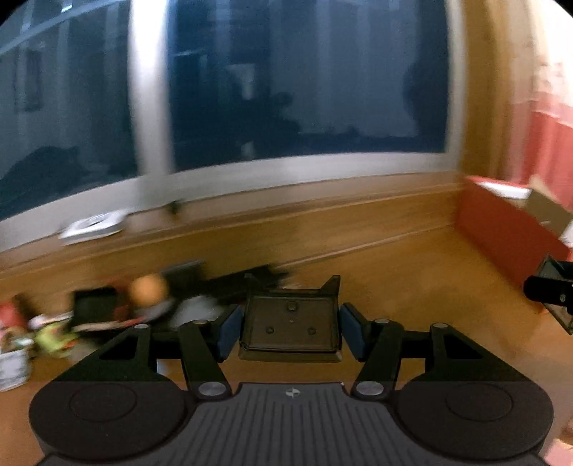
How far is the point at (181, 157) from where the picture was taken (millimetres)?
379 millimetres
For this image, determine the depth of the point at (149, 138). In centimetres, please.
33.8 centimetres
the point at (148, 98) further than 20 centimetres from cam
Yep
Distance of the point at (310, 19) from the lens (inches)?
13.6 inches
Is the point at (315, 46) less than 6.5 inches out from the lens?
Nope
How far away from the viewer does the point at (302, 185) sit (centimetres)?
46.0 centimetres
